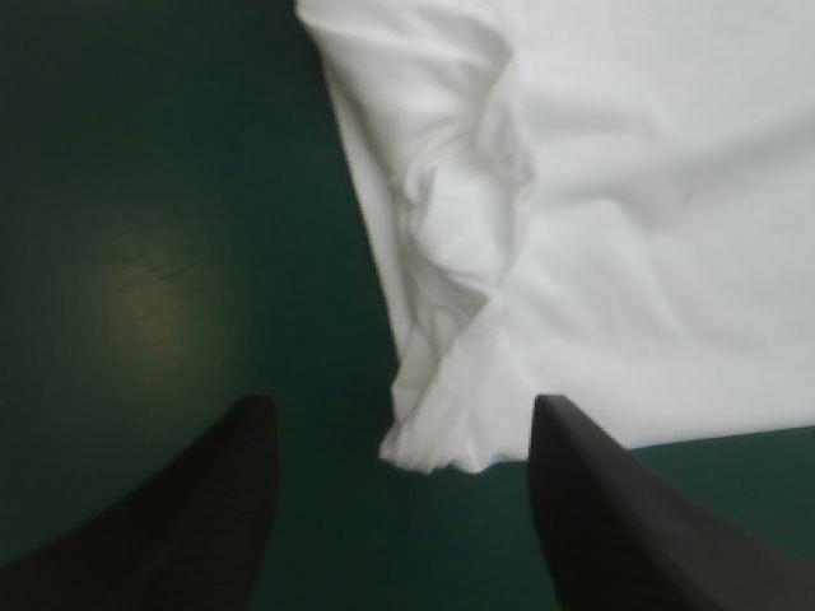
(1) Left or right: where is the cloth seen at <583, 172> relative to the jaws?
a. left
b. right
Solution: b
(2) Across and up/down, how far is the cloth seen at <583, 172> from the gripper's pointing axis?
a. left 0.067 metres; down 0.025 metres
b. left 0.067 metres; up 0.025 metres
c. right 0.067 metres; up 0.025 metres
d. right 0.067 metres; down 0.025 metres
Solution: c
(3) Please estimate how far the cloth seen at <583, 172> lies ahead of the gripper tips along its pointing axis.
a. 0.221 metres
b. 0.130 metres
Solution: b
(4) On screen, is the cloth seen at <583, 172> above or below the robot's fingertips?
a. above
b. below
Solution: a
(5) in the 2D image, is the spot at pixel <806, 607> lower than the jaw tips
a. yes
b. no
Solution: a
